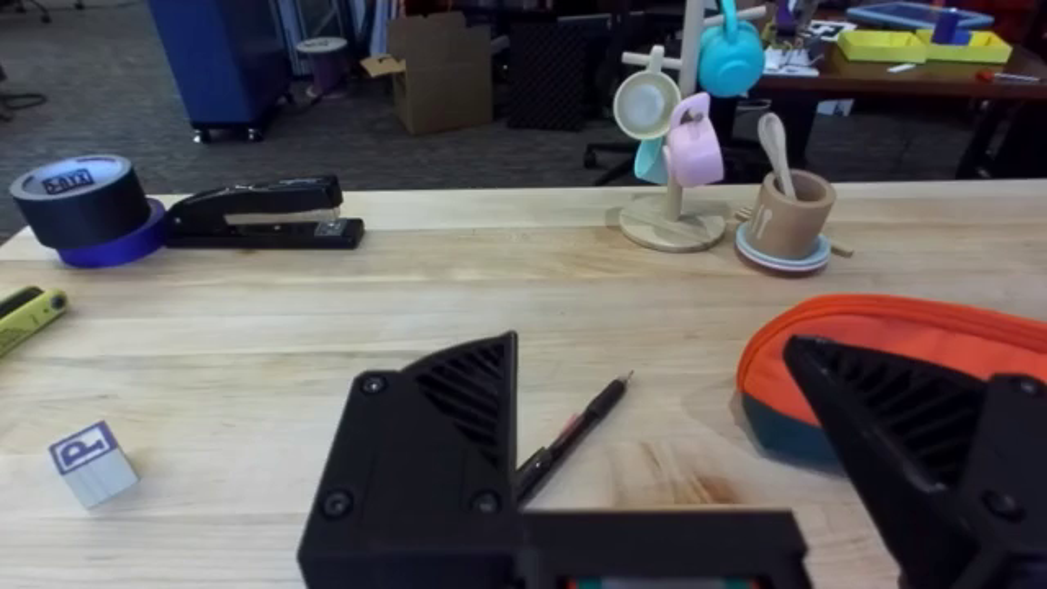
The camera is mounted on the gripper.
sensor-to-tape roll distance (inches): 20
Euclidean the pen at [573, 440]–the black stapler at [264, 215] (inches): 14
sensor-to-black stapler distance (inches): 22
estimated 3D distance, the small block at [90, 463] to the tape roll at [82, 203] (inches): 11
